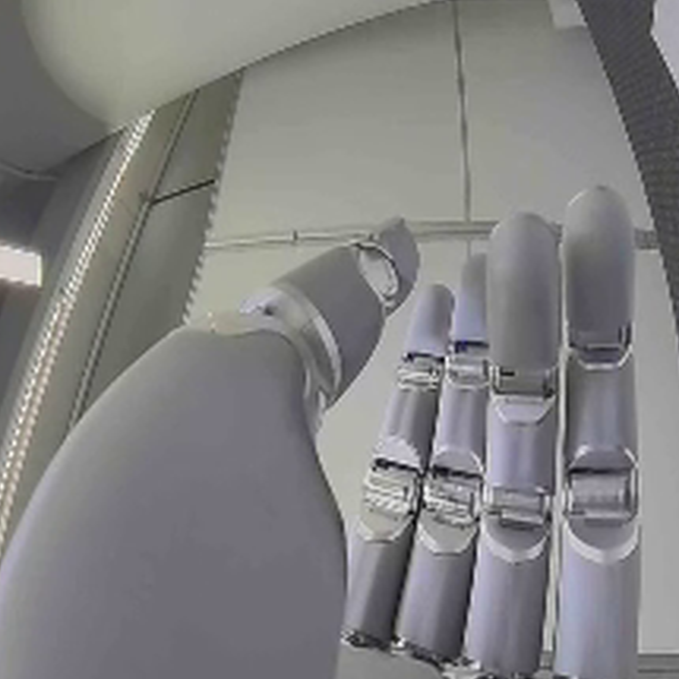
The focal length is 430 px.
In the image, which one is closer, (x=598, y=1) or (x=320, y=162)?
(x=598, y=1)

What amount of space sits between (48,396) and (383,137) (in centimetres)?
140.8

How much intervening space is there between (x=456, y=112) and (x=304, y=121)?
507 millimetres

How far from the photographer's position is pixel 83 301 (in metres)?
1.637

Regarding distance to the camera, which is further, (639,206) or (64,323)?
(64,323)

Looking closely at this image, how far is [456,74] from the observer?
1286 mm

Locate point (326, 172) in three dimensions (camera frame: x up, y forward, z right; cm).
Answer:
(41.0, 128.7, -3.6)

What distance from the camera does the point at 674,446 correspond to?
2.449 ft

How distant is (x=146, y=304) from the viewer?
1.698 meters

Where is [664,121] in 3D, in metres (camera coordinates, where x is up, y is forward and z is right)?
(0.152, 0.292, 0.272)

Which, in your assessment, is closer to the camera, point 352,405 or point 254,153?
point 352,405

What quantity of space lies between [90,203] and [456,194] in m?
1.323

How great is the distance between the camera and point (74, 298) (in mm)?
1568

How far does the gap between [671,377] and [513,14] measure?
112.0 centimetres

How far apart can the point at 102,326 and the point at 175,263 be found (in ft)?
1.317

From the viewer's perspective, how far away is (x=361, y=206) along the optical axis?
119.1cm

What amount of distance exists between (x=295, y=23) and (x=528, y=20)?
797 millimetres

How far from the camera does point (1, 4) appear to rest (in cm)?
109.5

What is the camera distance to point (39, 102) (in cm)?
138.8

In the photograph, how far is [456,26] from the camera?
138.4 centimetres

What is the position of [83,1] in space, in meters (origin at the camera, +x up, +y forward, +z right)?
(0.945, 1.153, -0.836)

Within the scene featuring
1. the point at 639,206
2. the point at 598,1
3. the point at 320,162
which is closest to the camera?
the point at 598,1

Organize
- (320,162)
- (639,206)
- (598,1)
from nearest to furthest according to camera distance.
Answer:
(598,1) < (639,206) < (320,162)
